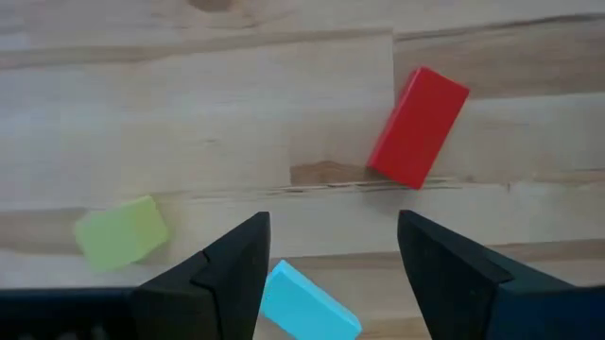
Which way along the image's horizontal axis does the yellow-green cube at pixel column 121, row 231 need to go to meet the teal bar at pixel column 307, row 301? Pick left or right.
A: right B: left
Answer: A
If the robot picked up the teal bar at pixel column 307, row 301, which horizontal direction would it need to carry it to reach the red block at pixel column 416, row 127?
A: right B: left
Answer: A
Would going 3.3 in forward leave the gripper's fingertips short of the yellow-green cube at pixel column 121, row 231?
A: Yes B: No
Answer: B
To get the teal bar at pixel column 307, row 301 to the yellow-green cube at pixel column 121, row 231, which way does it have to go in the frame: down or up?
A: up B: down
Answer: A
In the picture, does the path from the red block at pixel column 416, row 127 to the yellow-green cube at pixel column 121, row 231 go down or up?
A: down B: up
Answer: A
